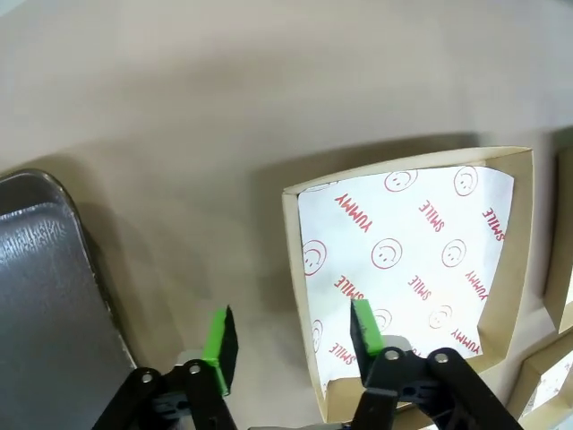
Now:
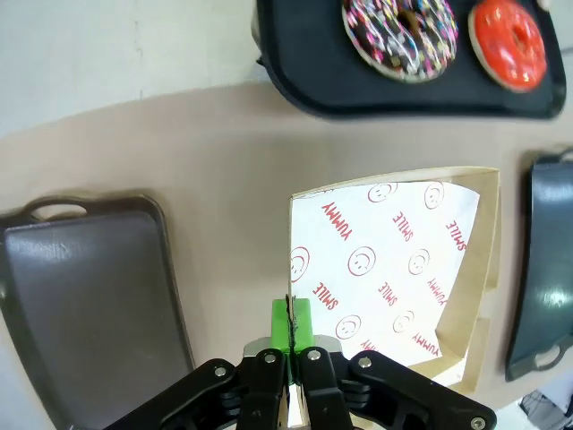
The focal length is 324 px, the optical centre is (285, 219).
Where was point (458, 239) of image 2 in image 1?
moved
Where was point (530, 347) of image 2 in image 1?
out of view
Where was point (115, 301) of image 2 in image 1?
[48, 359]
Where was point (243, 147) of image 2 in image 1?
[254, 35]
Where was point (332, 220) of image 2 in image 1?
moved
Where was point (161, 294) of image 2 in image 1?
[116, 352]
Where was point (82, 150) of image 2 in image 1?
out of view
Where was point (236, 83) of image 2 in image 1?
out of view
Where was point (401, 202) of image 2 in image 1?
moved
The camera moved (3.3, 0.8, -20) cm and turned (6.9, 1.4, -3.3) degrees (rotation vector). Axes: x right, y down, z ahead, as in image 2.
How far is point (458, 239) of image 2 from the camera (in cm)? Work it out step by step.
Same point in image 1: it moved, so can't triangulate
Depth ≈ 17.9 cm
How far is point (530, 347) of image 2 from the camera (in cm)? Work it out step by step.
Same point in image 1: out of view, so can't triangulate
Depth ≈ 43.4 cm
